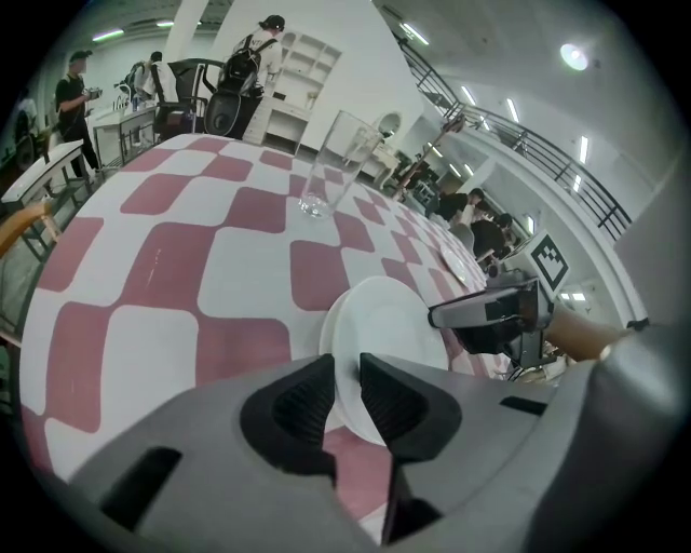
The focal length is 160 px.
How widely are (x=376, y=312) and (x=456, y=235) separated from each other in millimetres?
2004

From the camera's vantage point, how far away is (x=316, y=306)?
5.61 inches

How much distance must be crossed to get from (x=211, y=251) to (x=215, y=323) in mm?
64

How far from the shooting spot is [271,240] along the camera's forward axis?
0.16 meters

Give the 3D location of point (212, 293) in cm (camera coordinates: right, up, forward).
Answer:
(-9.8, -1.3, 10.1)

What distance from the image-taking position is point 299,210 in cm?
21.0

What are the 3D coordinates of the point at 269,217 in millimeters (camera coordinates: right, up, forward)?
(-88, 67, 173)

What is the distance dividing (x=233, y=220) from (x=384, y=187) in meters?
4.41

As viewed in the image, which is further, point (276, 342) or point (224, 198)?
point (224, 198)

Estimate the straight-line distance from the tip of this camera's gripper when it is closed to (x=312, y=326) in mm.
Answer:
41

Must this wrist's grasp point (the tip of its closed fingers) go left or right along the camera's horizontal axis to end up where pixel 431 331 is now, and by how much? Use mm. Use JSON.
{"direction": "right", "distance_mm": 86}

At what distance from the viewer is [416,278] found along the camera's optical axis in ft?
0.88

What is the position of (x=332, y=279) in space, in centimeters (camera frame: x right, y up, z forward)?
(-1.4, -0.4, 17.0)

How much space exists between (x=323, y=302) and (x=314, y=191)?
0.448 feet

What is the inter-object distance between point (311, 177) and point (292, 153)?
3.01 metres

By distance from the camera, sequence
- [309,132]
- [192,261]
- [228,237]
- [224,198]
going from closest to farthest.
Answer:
[192,261] → [228,237] → [224,198] → [309,132]

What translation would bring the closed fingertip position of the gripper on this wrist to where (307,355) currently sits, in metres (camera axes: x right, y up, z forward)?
(-0.036, -0.007, 0.003)

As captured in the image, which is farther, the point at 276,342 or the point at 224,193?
the point at 224,193

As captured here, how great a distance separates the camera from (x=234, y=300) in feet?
0.35

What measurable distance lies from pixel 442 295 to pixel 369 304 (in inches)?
8.75

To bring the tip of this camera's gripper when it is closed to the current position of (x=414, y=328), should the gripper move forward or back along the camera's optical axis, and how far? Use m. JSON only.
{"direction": "forward", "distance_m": 0.045}

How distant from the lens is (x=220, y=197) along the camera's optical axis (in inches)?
5.96

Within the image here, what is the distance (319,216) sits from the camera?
8.51 inches

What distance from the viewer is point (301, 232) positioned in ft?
0.61

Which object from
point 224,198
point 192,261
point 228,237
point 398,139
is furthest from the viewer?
point 398,139

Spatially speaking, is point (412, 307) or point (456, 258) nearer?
point (412, 307)

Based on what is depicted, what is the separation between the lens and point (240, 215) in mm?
153
